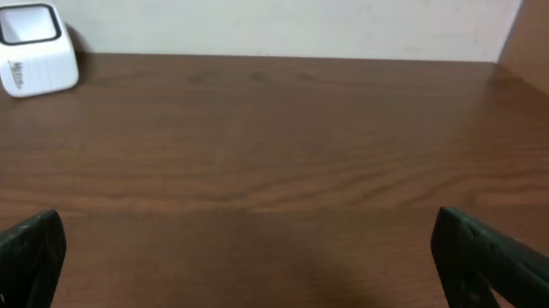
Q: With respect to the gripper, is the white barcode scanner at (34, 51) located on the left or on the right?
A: left
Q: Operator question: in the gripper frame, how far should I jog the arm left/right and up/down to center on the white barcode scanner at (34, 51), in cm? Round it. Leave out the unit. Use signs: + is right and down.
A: -26, 5
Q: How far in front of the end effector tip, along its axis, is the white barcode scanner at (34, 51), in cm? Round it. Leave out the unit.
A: 36
